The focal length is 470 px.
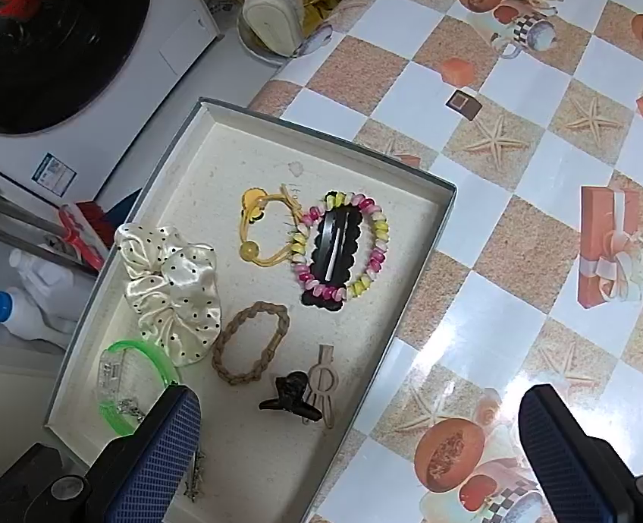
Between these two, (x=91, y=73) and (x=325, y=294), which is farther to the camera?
(x=91, y=73)

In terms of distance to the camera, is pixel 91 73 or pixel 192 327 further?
pixel 91 73

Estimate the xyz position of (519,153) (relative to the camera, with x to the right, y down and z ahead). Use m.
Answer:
(0.149, -0.083, 0.326)

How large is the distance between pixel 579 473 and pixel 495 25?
395 millimetres

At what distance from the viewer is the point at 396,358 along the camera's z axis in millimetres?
305

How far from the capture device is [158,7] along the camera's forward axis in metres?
0.88

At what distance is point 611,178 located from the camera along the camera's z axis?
30.7 cm

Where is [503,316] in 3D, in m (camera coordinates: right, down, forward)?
(0.123, 0.037, 0.299)

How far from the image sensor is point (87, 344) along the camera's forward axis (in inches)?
13.10

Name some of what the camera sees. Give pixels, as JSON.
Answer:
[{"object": "tray", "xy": [401, 293]}]

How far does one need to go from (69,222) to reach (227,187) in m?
0.64

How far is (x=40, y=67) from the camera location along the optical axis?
70.6cm

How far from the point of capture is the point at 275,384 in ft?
0.95

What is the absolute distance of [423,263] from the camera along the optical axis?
0.28 meters

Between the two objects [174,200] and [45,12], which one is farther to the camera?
[45,12]

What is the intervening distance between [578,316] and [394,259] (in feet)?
0.45

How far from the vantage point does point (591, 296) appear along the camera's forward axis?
289 mm

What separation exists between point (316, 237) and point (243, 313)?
0.07 m
